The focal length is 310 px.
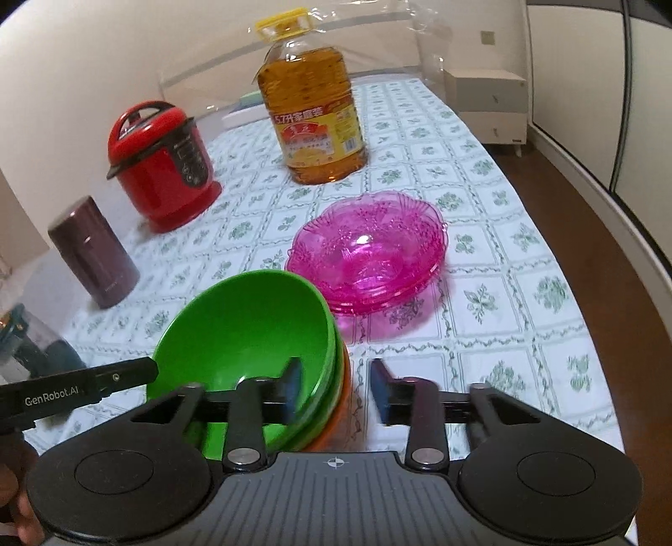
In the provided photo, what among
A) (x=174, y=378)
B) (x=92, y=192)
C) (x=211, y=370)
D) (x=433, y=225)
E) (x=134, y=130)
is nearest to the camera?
(x=174, y=378)

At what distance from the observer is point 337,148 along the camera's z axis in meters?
0.551

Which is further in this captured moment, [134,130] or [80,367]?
[134,130]

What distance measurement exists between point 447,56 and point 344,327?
185.4cm

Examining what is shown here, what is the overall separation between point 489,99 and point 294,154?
1344 millimetres

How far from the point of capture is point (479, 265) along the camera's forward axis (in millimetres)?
352

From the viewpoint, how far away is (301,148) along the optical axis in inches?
21.63

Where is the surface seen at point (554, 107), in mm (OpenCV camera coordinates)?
(1215, -1006, 1183)

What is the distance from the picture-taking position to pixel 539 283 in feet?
1.013

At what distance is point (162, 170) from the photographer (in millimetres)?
536

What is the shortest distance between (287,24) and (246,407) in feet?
2.028

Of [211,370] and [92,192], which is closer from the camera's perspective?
[211,370]

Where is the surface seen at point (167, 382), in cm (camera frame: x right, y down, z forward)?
(-10.6, 5.9, 17.5)

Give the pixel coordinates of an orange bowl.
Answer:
(336, 429)

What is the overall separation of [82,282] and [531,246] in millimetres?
735

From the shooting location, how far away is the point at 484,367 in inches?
10.36

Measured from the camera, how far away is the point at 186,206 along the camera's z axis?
2.010 ft

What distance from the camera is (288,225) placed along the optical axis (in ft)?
1.663
